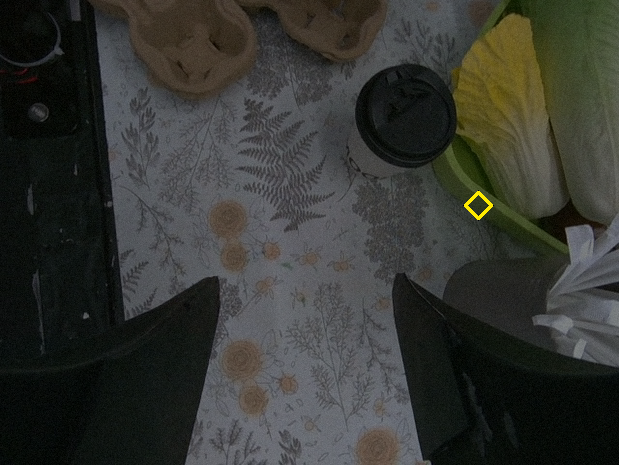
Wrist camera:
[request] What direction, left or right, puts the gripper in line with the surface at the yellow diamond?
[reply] right
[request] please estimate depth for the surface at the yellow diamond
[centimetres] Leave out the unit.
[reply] 39.2
